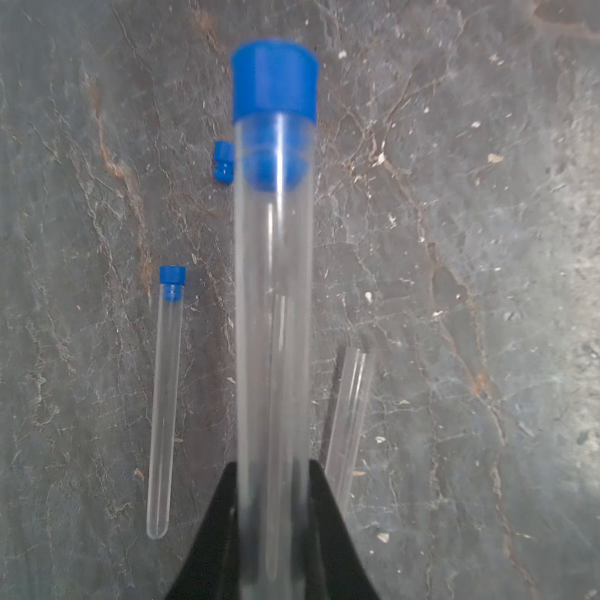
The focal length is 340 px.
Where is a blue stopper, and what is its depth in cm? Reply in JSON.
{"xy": [224, 153], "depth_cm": 20.3}
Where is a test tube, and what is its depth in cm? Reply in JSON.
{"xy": [171, 272], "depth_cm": 21.0}
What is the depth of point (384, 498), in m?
0.176
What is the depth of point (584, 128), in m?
0.156
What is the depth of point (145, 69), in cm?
24.3
